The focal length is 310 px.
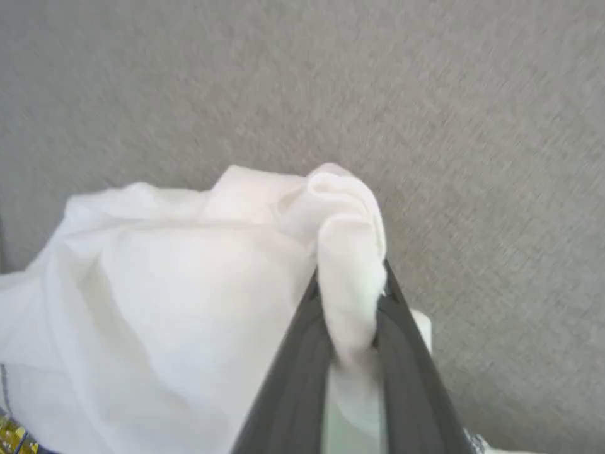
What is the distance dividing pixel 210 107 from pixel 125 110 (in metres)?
0.04

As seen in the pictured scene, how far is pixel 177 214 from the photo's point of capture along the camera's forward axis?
141 millimetres

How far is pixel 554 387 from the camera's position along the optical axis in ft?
0.39

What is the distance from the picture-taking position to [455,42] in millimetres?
126

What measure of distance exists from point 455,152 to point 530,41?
0.195 feet

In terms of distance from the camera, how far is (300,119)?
14.0 centimetres

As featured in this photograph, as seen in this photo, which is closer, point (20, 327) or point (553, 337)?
point (553, 337)

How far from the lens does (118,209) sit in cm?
15.1

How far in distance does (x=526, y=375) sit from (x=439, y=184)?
3.59 inches

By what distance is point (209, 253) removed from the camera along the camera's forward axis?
0.420 feet

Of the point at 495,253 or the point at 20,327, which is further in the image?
the point at 20,327

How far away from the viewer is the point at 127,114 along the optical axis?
0.16 m

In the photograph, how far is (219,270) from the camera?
0.13 metres

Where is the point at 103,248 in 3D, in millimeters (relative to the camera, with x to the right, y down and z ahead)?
(-88, 10, 147)

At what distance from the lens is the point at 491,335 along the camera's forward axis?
0.408ft

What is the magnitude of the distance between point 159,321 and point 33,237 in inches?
3.99

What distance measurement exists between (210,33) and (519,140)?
14.8 centimetres

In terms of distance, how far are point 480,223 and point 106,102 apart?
0.19 meters

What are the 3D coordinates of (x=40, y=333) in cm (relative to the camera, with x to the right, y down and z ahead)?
(-11.8, 4.9, 15.1)

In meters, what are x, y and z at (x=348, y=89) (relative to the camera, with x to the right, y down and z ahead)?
(0.021, -0.061, 0.135)

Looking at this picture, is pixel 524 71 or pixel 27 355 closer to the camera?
pixel 524 71
